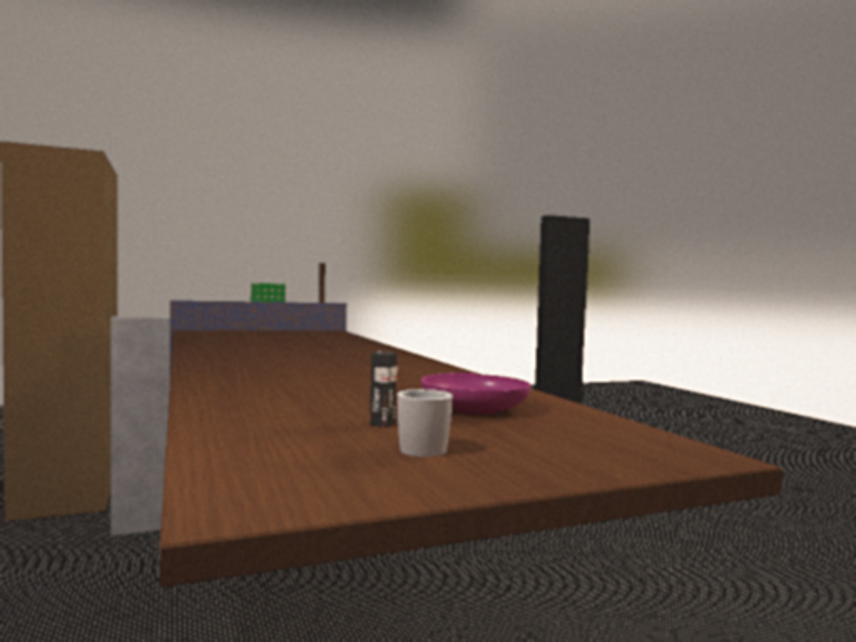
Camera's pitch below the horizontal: 3 deg
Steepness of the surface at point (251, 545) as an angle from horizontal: 89 deg
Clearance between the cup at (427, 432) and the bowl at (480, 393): 130 mm
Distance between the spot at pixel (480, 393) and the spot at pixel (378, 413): 141 mm
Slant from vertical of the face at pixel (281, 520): 89 deg
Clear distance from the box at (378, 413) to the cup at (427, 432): 77 mm
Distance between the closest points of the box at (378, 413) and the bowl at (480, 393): 76 mm
